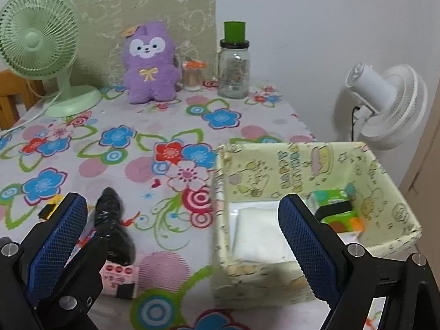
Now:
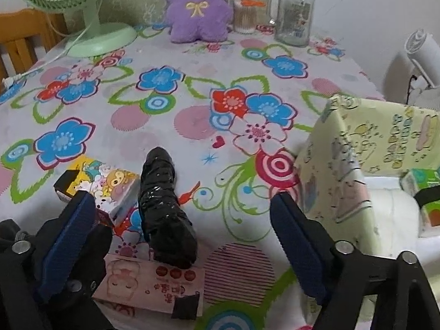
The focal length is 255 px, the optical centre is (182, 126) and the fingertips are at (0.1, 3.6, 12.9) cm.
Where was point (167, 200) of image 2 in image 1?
[110, 219]
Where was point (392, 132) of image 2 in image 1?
[280, 165]
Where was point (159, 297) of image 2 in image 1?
[107, 284]
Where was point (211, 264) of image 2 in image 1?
[144, 265]
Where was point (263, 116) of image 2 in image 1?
[193, 162]
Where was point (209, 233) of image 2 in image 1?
[144, 244]
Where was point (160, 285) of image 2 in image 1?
[108, 276]
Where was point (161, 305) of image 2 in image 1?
[108, 289]
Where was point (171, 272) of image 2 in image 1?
[116, 268]
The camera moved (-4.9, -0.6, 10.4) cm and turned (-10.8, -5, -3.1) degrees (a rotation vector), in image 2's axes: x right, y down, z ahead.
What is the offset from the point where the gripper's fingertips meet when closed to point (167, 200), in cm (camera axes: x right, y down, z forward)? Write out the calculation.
Same point in image 1: (110, 219)
Lens distortion: too large to triangulate
Estimated depth ~ 17.9 cm
Right of the camera ~ -1.1 cm
Down from the camera ~ 5.4 cm
From the fingertips = (right, down, depth) - fingertips = (-1.1, 5.4, 17.9) - (0.1, 3.6, 12.9) = (-1.2, 1.8, 5.0) cm
Would closing now pinch that exact spot? no
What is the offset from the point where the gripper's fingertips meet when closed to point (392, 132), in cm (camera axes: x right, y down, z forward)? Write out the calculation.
Same point in image 1: (280, 165)
Lens distortion: too large to triangulate
Estimated depth ~ 17.1 cm
Right of the camera ~ 18.9 cm
Down from the camera ~ 0.5 cm
From the fingertips = (right, down, depth) - fingertips = (18.9, 0.5, 17.1) - (0.1, 3.6, 12.9) = (18.8, -3.1, 4.2) cm
Would closing now pinch that exact spot? no
